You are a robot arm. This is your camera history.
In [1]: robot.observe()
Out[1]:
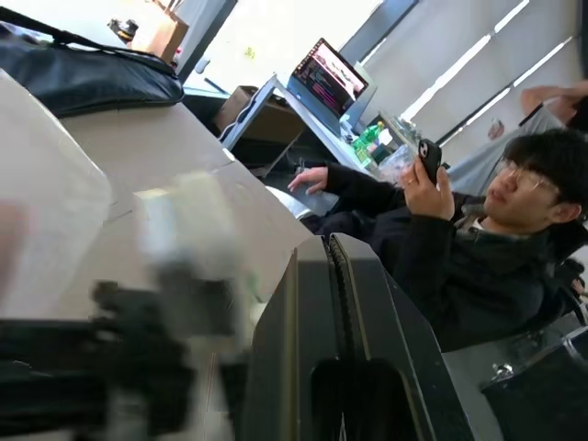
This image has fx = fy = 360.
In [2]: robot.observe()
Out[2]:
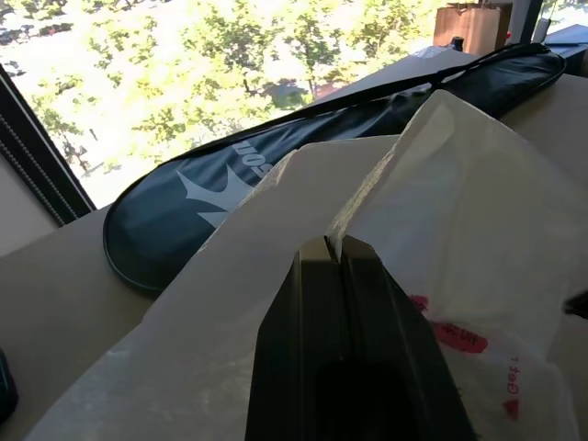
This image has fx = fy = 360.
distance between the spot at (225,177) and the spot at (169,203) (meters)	0.074
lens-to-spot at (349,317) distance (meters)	0.064
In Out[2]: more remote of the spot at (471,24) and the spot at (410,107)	spot at (471,24)
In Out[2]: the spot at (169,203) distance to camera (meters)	0.430
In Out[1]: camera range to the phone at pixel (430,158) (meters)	0.685
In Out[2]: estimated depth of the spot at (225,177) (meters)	0.450
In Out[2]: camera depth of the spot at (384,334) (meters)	0.061
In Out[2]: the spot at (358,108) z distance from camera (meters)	0.508
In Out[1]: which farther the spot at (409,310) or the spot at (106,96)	spot at (106,96)
